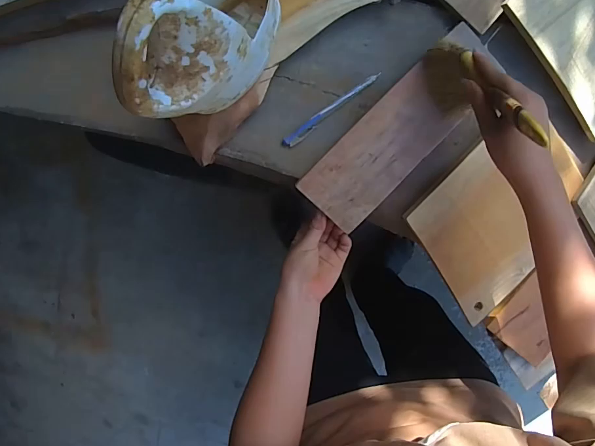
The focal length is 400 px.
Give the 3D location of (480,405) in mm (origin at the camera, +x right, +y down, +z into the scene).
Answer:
(243, 241, 457)

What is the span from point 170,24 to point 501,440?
1.236 ft

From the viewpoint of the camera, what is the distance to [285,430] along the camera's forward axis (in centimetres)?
38.5

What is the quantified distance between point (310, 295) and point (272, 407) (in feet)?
0.451

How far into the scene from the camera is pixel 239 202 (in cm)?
115.9

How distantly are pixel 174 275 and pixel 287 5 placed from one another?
1.008 meters

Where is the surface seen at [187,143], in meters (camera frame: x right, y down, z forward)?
(-0.125, -0.090, 0.442)

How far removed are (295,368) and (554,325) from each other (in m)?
0.278

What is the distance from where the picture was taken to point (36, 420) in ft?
4.511

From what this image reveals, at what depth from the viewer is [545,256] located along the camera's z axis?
31.6 centimetres

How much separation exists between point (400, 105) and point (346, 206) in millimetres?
129

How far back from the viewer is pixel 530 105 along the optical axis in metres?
0.283

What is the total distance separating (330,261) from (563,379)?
0.305 metres

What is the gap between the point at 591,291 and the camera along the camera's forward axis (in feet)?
0.949

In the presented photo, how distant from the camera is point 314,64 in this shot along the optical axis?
0.435m

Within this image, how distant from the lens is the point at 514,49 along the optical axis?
428 millimetres

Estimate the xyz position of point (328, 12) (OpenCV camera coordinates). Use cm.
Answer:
(3.2, -22.6, 39.1)

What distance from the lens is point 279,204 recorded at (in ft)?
3.760
